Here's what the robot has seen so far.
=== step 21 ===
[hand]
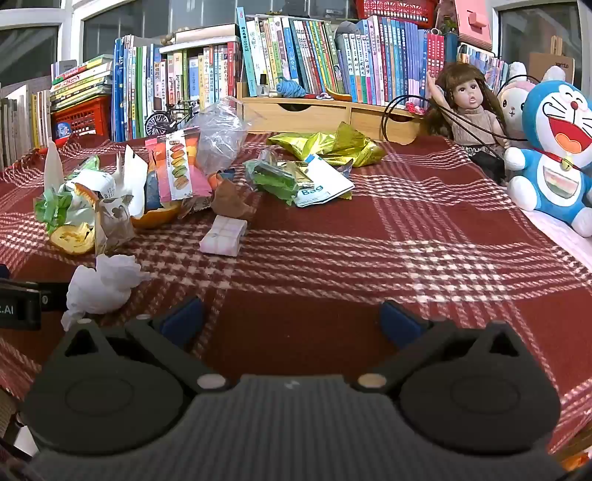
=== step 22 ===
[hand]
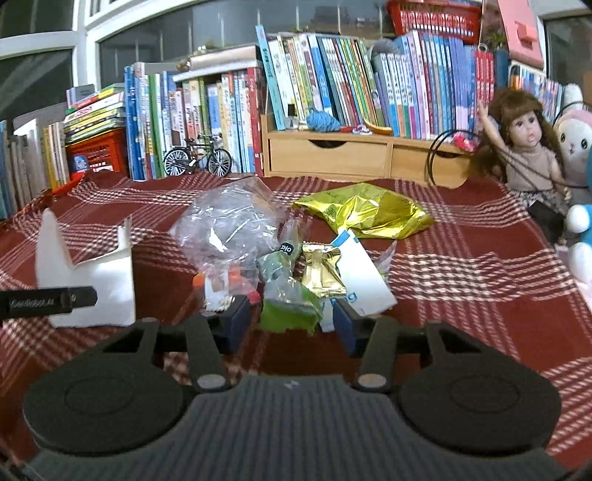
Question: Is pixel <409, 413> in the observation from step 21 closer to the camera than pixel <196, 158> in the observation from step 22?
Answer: yep

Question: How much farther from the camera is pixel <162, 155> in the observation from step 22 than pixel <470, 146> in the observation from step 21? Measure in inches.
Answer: 5.5in

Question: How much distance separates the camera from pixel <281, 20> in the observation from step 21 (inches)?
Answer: 20.3in

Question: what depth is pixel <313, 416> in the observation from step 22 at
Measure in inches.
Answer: 1.8in

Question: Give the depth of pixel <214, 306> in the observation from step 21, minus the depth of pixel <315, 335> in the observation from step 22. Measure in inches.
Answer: -1.7in

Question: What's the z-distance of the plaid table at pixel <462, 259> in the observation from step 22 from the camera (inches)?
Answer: 10.4in

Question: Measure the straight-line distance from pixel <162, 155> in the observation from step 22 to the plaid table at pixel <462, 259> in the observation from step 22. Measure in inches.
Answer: 25.4in

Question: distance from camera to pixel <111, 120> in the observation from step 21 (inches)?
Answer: 22.5in

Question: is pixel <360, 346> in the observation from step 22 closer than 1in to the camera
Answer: nope

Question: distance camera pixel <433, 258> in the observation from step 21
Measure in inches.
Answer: 7.7in

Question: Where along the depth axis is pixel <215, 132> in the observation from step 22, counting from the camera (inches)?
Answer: 22.9in

